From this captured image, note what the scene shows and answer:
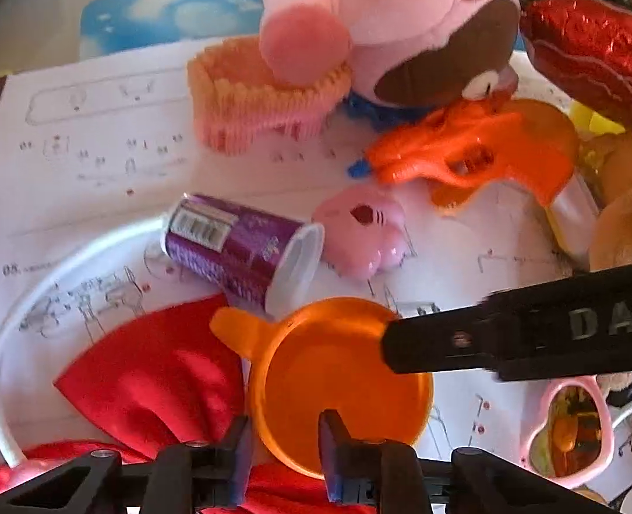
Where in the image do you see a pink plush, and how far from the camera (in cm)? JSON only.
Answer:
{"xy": [384, 13], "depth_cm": 19.0}

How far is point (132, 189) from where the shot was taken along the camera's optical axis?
0.828ft

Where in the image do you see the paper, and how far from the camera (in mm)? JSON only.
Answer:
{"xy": [81, 159], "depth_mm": 260}

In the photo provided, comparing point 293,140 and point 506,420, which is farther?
point 293,140

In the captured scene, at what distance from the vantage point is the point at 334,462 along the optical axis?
98 mm

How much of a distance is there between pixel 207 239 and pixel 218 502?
0.127 meters

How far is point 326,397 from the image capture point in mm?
143

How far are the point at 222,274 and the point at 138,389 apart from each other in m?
0.065

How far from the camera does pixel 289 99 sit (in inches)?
9.44

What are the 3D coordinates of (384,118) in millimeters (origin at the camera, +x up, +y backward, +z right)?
(104, -315, 51)

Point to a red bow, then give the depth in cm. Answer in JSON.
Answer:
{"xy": [157, 380], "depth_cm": 18.1}

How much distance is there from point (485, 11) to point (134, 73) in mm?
265

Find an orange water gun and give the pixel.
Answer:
(472, 153)

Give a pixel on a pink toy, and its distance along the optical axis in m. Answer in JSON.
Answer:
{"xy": [364, 240], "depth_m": 0.237}

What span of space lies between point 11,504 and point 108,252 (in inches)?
7.20

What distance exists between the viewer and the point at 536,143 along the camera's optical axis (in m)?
0.255

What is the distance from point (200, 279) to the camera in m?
0.223

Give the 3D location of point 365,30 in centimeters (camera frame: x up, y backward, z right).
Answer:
(11.6, -20.1, 2.6)

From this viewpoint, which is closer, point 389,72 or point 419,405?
point 419,405

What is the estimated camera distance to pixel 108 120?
0.283 meters

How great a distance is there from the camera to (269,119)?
0.822 ft

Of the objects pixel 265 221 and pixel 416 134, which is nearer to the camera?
pixel 265 221

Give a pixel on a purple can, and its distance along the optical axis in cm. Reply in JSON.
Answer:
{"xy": [239, 252], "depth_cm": 19.1}
